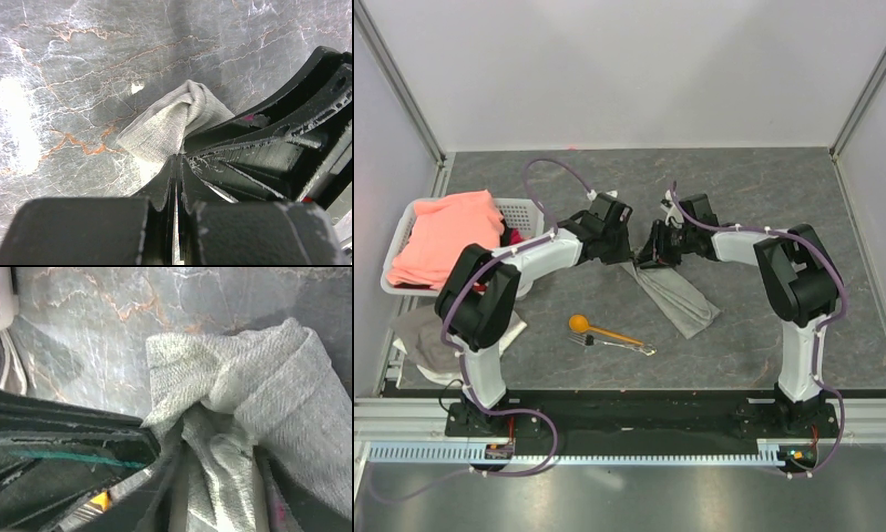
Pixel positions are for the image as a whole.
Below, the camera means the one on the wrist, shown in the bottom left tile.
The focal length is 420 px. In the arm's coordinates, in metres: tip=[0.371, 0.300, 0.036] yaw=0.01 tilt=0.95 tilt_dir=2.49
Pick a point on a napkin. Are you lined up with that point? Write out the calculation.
Napkin: at (314, 408)
Spot straight below the gripper: (220, 456)
Offset right in the picture ≈ 0.033 m
Offset up in the picture ≈ 0.027 m
Picture right, in the arm's axes = (cos(yaw), sin(yaw)) = (cos(0.01), sin(0.01)) = (1.000, 0.010)
Picture up, in the arm's axes = (-sin(yaw), cos(yaw)) = (-0.010, 1.000)
Move = offset right × picture right + offset up × picture up = 0.033 × (1.000, 0.010) + 0.027 × (-0.010, 1.000) = (0.033, 0.027) m
New position = tip + move = (0.371, 0.300) + (0.033, 0.027) = (0.404, 0.327) m
Length of the move = √(0.033² + 0.027²) = 0.043 m
Lined up (within 0.02 m)? 0.043 ≥ 0.02, so no
